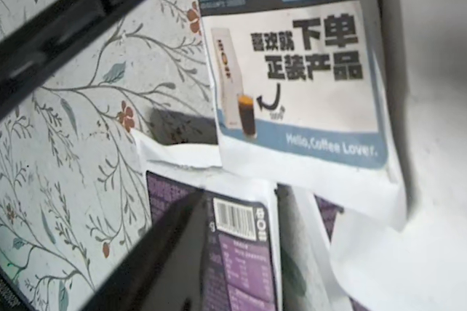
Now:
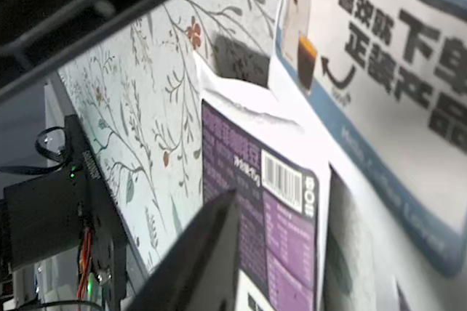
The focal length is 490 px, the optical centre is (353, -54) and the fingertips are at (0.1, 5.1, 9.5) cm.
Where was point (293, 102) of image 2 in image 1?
[239, 149]
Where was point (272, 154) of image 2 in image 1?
[223, 198]
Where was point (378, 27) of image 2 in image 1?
[283, 44]
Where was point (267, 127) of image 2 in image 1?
[216, 177]
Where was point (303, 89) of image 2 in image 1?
[249, 135]
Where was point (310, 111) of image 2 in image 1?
[256, 148]
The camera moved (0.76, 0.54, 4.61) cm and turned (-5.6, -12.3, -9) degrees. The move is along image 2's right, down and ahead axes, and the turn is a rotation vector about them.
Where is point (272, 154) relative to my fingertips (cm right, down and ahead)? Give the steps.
Same point in image 1: (223, 198)
Lens distortion: small
With the camera's turn undone = (223, 198) rotated by (5.6, 12.3, 9) degrees = (303, 119)
Shift in y = 119 − 154 = -35 px
Pixels from centre = 119 − (-54) = 173 px
Depth = (focal length × move down − pixels from centre × move ahead) ÷ shift = (490 × 0.54 − 173 × 4.61) ÷ (-35) = (264.6 − 797.53) ÷ (-35) = -532.93 ÷ (-35) = 15.2 cm
Right of the camera ≈ -2.5 cm
Down from the camera ≈ 6.0 cm
Offset = (right, down, depth) − fingertips = (-2.5, 6.0, 15.2) − (0.1, 5.1, 9.5) = (-2.6, 0.9, 5.7) cm
Would closing now pinch that exact spot? no
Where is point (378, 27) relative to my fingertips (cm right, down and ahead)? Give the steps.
Same point in image 1: (283, 44)
Lens distortion: small, but non-square pixels can throw off triangulation
Depth ≈ 10.3 cm
Right of the camera = (x − centre x) × depth ÷ focal length = (378 − 353) × 10.3 ÷ 490 = 0.5 cm
Down from the camera = (y − centre y) × depth ÷ focal length = (27 − (-54)) × 10.3 ÷ 490 = 1.7 cm
Offset = (right, down, depth) − fingertips = (0.5, 1.7, 10.3) − (0.1, 5.1, 9.5) = (0.4, -3.4, 0.8) cm
Would closing now pinch that exact spot? no
